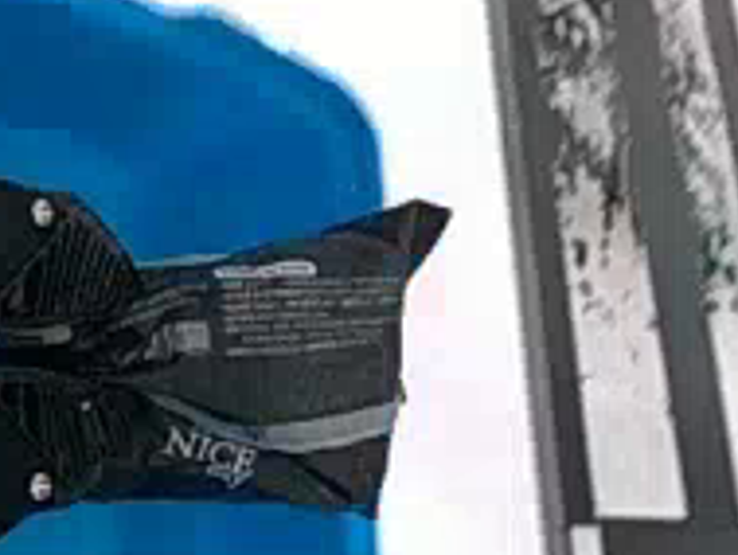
Say whether the point at (x=119, y=119) sits closer to the lens than the point at (x=611, y=373) does.
Answer:
yes
Say whether the point at (x=505, y=13) sits closer to the lens than the point at (x=497, y=287) does.
Answer:
no
Say whether the point at (x=681, y=513) sits closer to the lens than the point at (x=380, y=177) does.
Answer:
no
Report the depth value at the point at (x=64, y=185). [mm] A rough figure will do. Number only.
Answer:
308
How far are the point at (x=380, y=177) and the point at (x=119, y=119) from each other in mm? A rough figure will do. Number only.
Answer:
94
Please compute the straight-line distance between the point at (x=681, y=513) and the point at (x=497, y=287). [mm] A rough figure will do. Number only.
Answer:
1795
